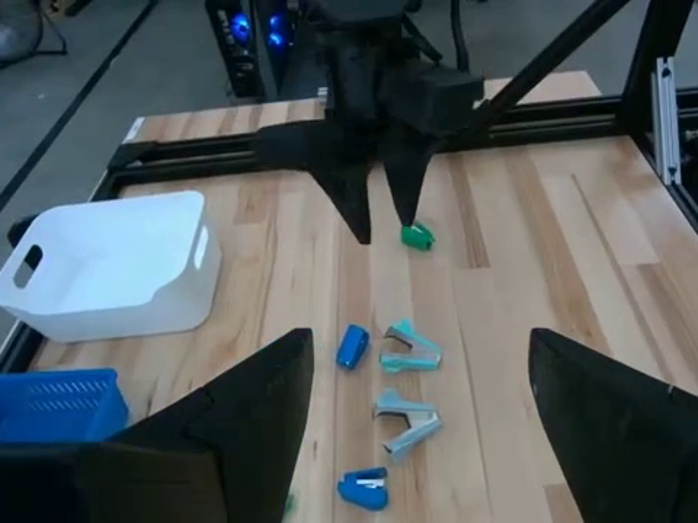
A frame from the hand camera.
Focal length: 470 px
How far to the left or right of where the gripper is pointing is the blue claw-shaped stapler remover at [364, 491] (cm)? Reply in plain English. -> 2.4 centimeters left.
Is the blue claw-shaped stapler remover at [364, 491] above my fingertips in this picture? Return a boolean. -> False.
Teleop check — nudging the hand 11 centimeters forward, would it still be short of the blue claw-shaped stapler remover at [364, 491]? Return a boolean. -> true
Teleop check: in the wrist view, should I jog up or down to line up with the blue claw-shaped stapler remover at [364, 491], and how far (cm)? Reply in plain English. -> Roughly 22.8 centimeters down.
